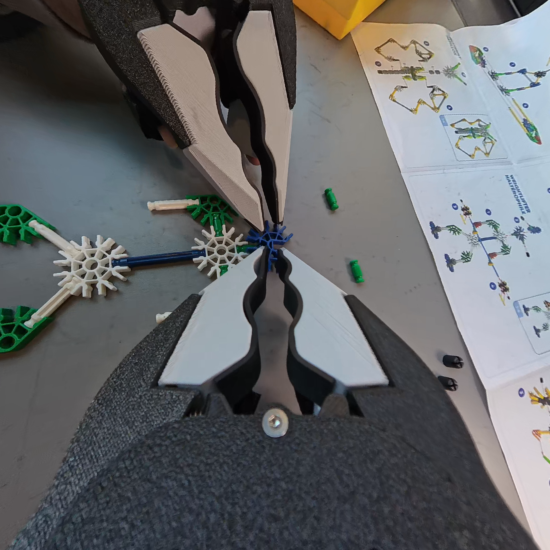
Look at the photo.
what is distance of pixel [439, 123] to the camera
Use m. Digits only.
0.237
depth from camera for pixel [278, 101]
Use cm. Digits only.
12.6
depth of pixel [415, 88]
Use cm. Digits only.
24.3
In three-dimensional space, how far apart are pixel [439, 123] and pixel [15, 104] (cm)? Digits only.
35.6
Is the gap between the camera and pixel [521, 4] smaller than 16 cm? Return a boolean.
False
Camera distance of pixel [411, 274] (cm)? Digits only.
18.8
